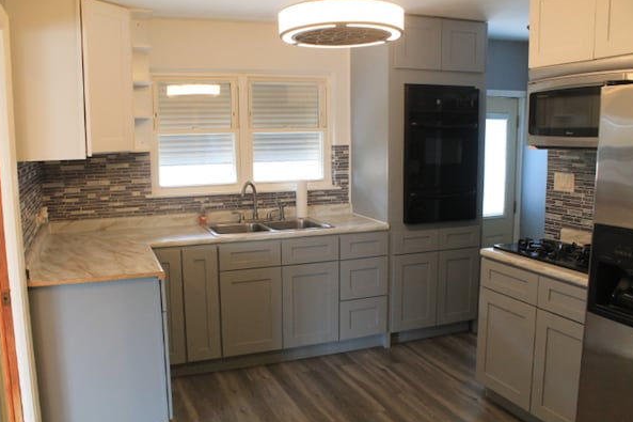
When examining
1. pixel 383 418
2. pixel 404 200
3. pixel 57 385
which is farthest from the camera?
pixel 404 200

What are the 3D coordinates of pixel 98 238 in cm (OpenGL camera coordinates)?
(-136, -17, -337)

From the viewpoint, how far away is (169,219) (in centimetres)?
384

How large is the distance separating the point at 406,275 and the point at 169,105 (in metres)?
2.06

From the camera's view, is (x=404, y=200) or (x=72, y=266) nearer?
(x=72, y=266)

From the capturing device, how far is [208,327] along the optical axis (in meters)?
3.43

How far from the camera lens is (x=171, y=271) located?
10.8 ft

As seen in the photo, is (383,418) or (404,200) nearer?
(383,418)

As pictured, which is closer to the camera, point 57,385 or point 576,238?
point 57,385

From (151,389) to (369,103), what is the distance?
2399mm

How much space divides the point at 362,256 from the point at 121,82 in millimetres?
1908

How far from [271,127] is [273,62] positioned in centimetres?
48

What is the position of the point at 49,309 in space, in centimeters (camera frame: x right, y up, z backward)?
(-119, -44, -242)

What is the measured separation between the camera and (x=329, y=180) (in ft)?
14.1

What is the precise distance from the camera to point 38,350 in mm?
2420

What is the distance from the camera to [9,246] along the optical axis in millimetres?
2181

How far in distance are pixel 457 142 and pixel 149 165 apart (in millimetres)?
2160

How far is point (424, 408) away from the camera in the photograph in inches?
120

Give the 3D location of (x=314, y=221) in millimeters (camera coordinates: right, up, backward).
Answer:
(-16, -77, -3970)

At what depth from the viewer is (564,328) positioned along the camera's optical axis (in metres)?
2.53

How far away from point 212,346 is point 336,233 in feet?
3.56

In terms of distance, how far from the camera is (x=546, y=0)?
2.94 metres

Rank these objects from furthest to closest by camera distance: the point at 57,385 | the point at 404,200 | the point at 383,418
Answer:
the point at 404,200, the point at 383,418, the point at 57,385
